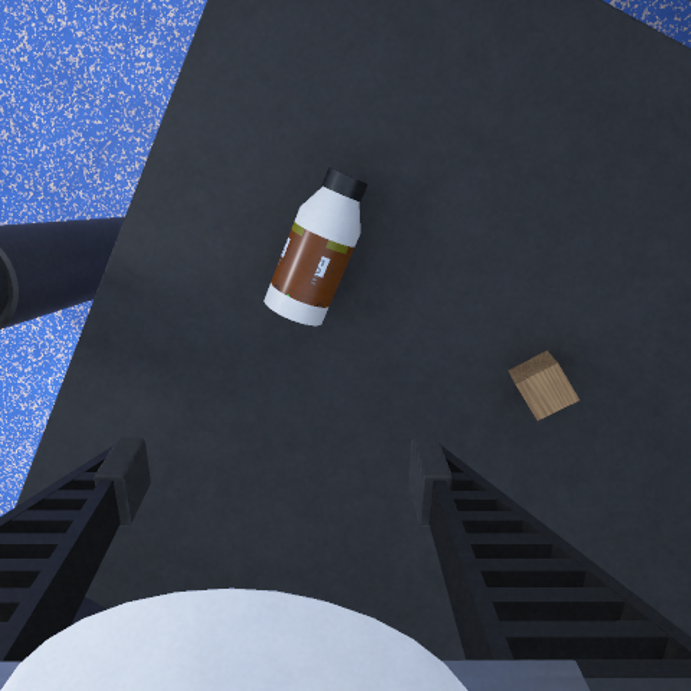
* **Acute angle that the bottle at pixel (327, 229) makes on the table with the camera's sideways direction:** 67°
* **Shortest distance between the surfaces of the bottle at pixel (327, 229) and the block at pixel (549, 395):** 0.147 m
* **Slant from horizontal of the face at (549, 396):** 0°
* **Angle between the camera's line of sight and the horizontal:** 73°
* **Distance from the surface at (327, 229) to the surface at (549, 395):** 0.198 m
